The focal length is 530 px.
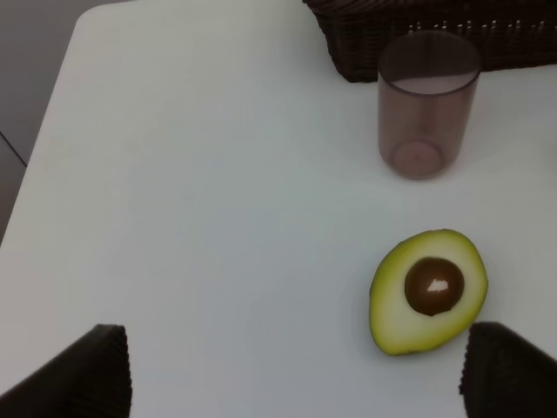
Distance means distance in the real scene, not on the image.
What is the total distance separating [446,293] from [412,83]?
6.13 inches

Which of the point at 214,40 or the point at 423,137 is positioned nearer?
the point at 423,137

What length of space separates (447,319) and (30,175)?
0.376 meters

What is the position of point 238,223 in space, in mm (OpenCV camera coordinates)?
(-32, 14, 427)

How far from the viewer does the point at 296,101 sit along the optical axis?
1.630 feet

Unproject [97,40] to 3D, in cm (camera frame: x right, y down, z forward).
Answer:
(-19.8, -18.1, 58.5)

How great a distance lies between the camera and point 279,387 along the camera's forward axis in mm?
350

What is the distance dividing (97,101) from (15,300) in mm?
213

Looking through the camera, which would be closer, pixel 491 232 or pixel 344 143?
pixel 491 232

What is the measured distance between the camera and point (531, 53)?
467mm

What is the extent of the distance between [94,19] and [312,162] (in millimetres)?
333

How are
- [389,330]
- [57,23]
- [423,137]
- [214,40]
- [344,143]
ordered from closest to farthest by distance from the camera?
1. [389,330]
2. [423,137]
3. [344,143]
4. [214,40]
5. [57,23]

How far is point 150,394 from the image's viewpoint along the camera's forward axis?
1.173ft

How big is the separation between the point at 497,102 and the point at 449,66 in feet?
0.386

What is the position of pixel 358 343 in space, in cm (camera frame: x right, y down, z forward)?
(5.4, 9.3, 36.0)

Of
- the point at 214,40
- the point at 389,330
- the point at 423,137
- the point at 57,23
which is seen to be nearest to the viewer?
the point at 389,330

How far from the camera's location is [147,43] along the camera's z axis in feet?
1.874

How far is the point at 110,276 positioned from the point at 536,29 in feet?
1.311

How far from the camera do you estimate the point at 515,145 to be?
437 mm

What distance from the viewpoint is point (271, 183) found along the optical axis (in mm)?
446

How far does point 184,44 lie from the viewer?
1.846 feet

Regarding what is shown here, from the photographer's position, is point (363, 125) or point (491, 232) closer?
point (491, 232)

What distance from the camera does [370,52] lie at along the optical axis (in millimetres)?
465
